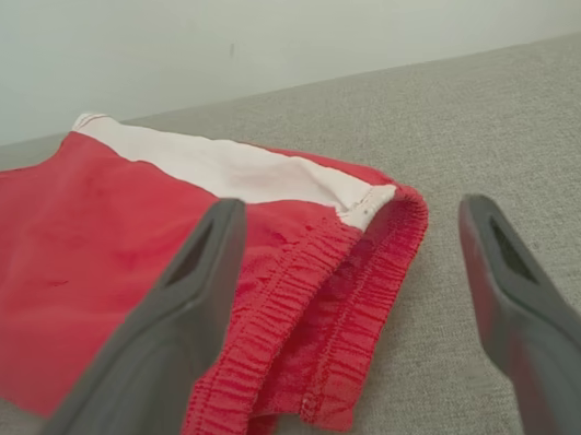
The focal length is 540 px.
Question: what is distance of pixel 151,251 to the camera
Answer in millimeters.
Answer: ~276mm

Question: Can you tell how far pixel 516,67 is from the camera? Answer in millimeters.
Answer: ~386mm

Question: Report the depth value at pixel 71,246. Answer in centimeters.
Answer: ~28.7cm

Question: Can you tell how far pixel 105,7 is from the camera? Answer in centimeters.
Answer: ~60.9cm

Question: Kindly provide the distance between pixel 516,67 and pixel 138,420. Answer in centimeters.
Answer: ~39.5cm

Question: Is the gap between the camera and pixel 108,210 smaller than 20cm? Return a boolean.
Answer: false

